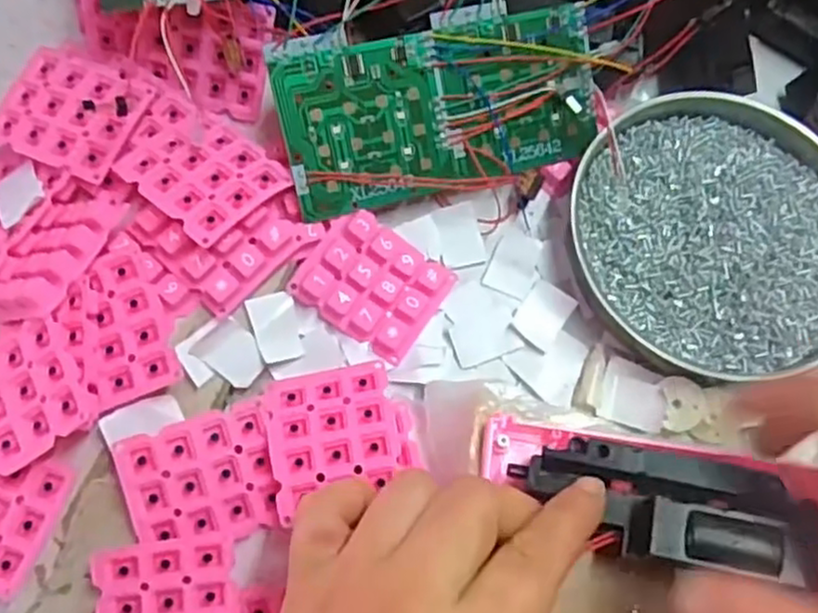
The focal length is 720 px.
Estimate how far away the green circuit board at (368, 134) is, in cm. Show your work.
Edges: (296, 42), (339, 216)
True span ≈ 7.7 cm
Span in pixels = √((339 - 296)² + (216 - 42)²) = 179 px
Distance = focal length · true span / span in pixels = 720 · 7.7 / 179 = 31.0 cm
